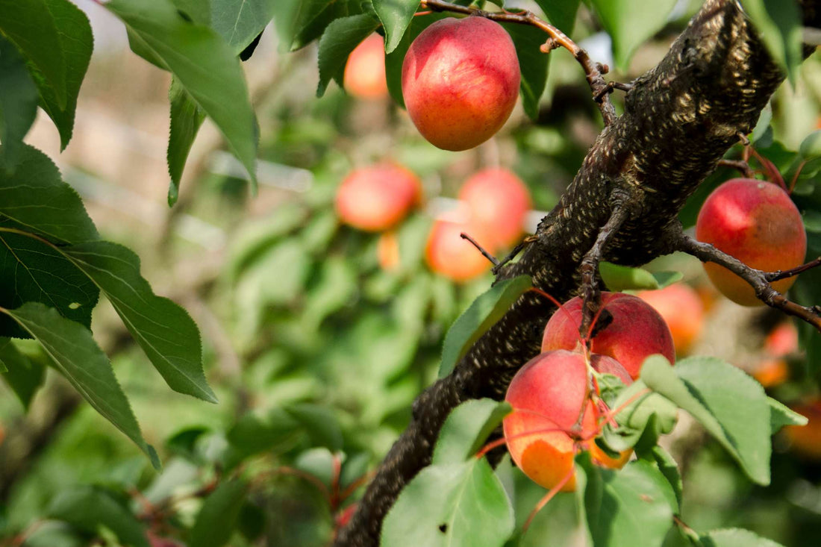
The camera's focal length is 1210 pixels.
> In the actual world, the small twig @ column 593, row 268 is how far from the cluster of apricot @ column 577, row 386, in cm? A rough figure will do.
5cm
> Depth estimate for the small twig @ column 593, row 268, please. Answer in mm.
450mm
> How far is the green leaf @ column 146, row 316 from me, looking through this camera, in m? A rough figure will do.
0.46m
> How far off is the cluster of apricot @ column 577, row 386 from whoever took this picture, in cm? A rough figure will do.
43cm
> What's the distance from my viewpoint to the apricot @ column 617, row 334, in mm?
466mm
